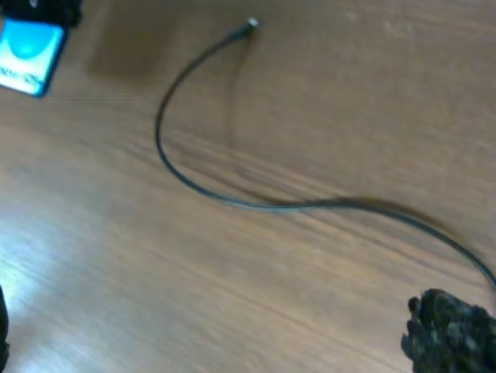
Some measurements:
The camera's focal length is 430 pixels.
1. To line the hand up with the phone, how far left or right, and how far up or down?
left 163 mm / up 3 mm
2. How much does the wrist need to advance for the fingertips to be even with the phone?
307 mm
